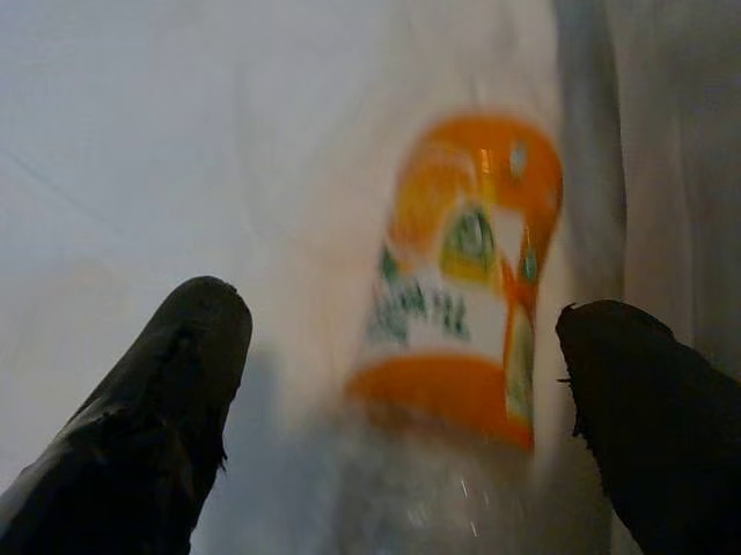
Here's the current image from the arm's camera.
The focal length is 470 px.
Q: Hey, how wide's the orange-label bottle? Tell me briefly.
A: About 4.7 cm.
Q: Could you estimate how far the orange-label bottle is from the camera? Tell me briefly.
A: The depth is 12.5 cm.
